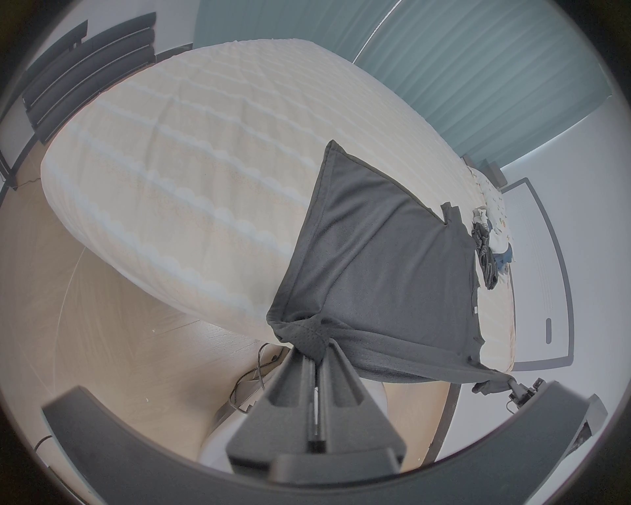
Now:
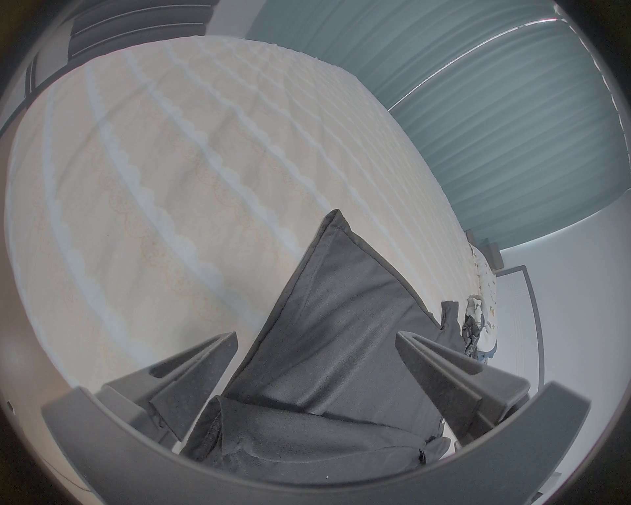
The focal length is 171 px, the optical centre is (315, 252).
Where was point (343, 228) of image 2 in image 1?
[340, 150]
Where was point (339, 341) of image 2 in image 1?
[358, 213]
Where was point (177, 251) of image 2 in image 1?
[250, 174]
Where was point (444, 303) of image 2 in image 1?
[442, 205]
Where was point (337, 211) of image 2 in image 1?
[332, 141]
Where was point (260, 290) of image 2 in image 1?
[302, 187]
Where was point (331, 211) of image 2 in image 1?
[328, 142]
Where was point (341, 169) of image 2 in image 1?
[327, 118]
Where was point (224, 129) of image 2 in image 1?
[244, 111]
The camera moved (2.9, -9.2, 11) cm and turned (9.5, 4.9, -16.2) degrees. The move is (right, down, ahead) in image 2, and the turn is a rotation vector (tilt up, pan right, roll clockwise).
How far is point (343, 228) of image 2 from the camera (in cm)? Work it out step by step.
In image 1: (340, 150)
Lens distortion: too large to triangulate
Depth ≈ 21.3 cm
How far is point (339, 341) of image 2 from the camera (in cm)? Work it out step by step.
In image 1: (358, 213)
Lens distortion: too large to triangulate
Depth ≈ 16.3 cm
